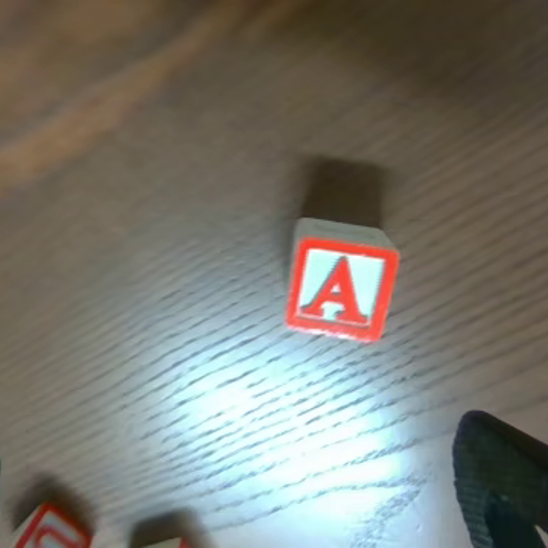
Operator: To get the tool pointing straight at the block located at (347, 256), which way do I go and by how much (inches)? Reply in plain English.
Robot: Relative to where the gripper currently aims, the block located at (347, 256) lies 1.5 inches to the right and 0.6 inches up.
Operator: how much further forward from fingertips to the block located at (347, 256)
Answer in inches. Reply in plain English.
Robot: Along where the gripper points, the separation between its tips and the block located at (347, 256) is 2.5 inches.
